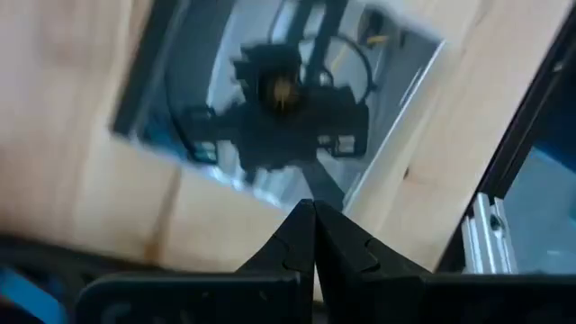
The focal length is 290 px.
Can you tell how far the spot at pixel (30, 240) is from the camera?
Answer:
179 millimeters
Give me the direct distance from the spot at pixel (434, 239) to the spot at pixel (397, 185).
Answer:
53 millimeters
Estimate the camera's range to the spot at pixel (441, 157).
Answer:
186 millimeters
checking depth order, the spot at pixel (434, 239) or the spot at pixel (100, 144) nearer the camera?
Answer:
the spot at pixel (100, 144)
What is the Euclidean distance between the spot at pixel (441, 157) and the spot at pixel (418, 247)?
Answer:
67 millimeters
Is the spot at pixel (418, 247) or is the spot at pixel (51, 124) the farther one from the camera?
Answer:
the spot at pixel (418, 247)
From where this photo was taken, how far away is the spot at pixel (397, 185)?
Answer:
189 millimeters
